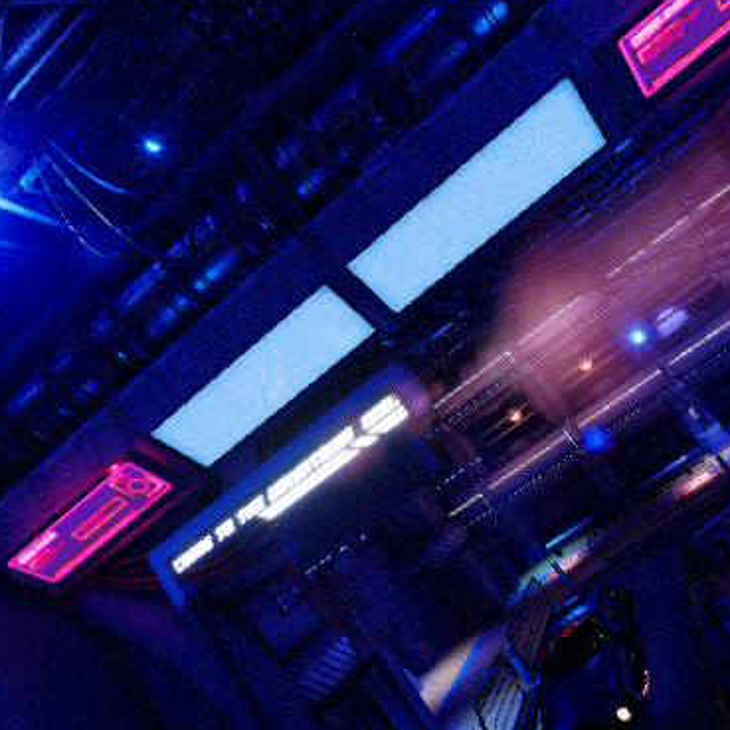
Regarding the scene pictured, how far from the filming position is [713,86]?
19816mm

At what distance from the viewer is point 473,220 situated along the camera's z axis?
10552mm

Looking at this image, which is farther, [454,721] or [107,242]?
[454,721]

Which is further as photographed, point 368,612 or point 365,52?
point 368,612

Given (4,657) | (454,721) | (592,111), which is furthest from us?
(454,721)

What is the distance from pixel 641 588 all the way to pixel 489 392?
13.8 m

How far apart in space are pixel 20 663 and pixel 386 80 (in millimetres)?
13190

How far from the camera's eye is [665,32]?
9.07 meters

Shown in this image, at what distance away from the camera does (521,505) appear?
1174 inches

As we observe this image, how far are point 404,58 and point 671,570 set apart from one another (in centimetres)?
1495

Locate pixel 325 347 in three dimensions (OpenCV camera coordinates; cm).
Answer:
(-64, -31, 1174)

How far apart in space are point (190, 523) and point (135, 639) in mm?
5999

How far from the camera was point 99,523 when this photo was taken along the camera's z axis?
1368 centimetres

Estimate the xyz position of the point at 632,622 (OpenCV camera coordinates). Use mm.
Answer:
(6121, 5881, 13568)

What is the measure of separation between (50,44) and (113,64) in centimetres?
179

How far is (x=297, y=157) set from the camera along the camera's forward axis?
11187 mm

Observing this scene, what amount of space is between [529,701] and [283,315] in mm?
11155

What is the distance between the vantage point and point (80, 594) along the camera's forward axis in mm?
15131

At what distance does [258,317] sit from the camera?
11.4 meters

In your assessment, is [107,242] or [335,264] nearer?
[335,264]

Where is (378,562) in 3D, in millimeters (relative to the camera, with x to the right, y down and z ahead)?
(769, 8861, 28163)

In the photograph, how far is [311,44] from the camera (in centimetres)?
1070

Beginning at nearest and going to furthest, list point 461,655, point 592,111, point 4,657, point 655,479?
point 592,111 → point 4,657 → point 461,655 → point 655,479
